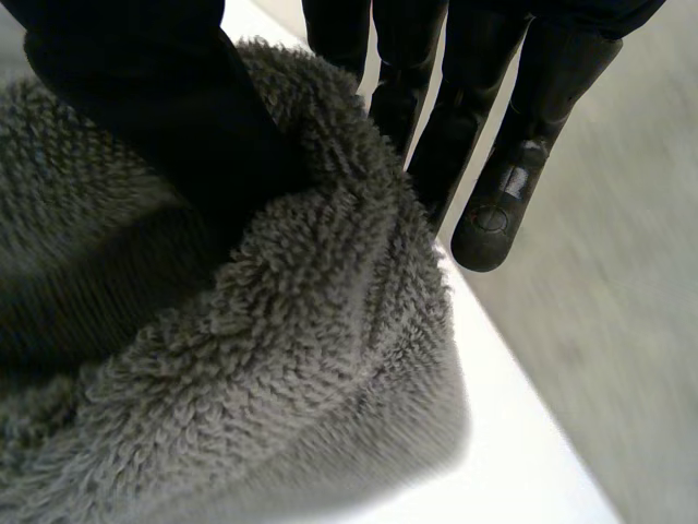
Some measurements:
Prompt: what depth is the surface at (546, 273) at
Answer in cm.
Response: About 62.9 cm

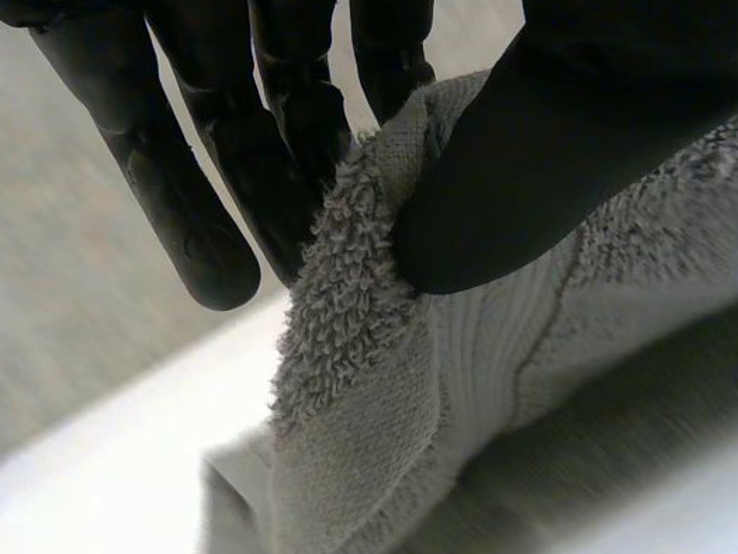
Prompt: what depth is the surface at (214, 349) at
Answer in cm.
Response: About 55.9 cm

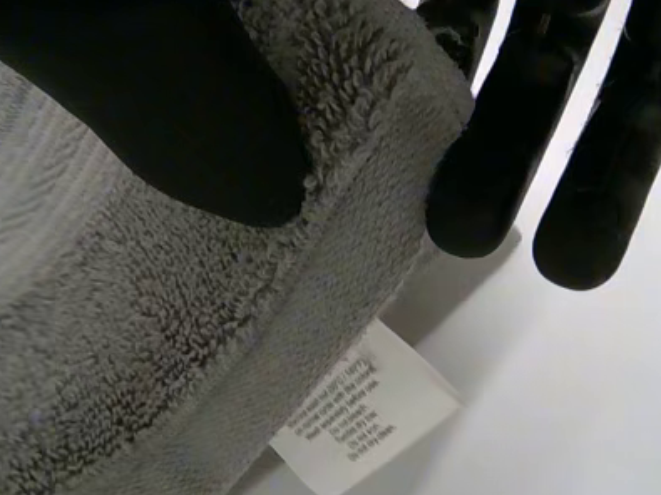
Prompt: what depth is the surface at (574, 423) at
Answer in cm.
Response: About 24.2 cm

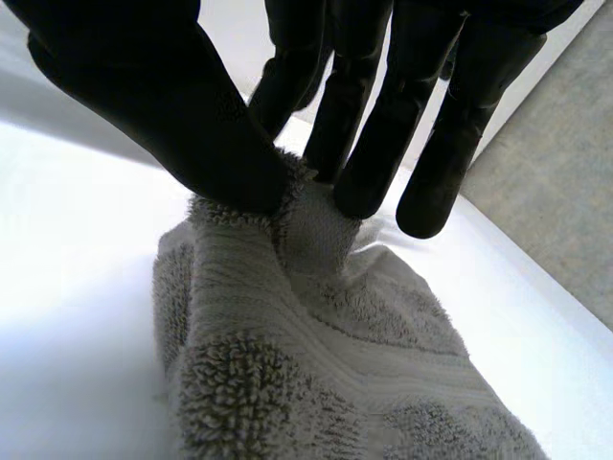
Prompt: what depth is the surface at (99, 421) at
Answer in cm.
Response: About 12.5 cm

